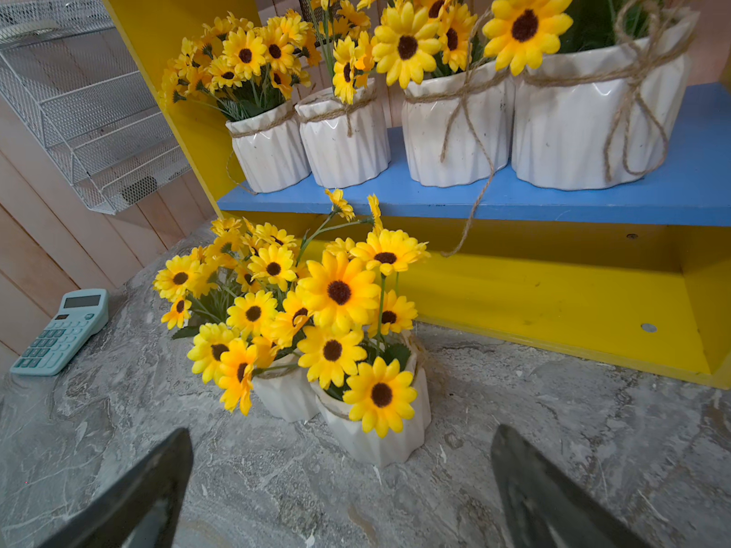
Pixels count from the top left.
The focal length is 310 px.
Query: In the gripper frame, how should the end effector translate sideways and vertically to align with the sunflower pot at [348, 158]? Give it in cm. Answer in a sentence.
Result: Aligning the claw with the sunflower pot at [348, 158] in the tool frame takes 0.1 centimetres to the right and 4.3 centimetres up.
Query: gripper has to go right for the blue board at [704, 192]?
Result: yes
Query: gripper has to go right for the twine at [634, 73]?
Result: yes
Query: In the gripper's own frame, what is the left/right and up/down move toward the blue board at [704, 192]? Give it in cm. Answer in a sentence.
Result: The alignment correction needed for the blue board at [704, 192] in the gripper's own frame is 21.4 centimetres to the right and 4.5 centimetres up.
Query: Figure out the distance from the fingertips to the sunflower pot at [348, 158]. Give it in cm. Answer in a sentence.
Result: The distance from the fingertips to the sunflower pot at [348, 158] is 27.2 centimetres.
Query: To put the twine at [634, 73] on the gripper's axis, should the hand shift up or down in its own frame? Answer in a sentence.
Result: In gripper coordinates, the vertical direction toward the twine at [634, 73] is up.
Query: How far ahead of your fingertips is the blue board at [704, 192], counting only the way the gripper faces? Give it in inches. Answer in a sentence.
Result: In the pointing direction, the distance still to close between the jaws and the blue board at [704, 192] is 4.8 inches.
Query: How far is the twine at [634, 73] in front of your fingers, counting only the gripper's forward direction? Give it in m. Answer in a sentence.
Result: Only counting the approach direction, the twine at [634, 73] is forward of the fingertip plane by 0.136 metres.
